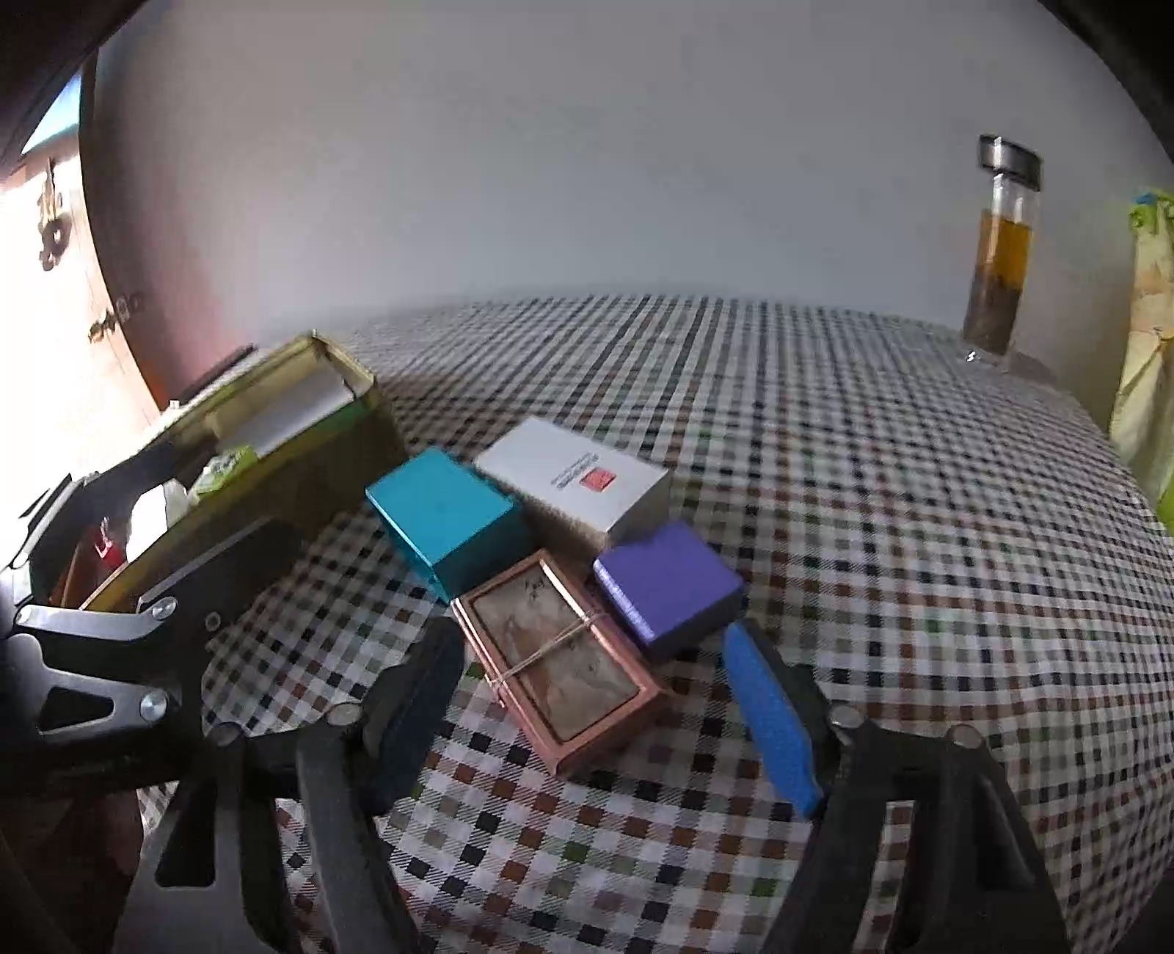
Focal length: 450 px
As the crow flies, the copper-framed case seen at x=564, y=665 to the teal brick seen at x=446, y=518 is 6.7 centimetres.
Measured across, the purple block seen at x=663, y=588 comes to 3.8 centimetres.
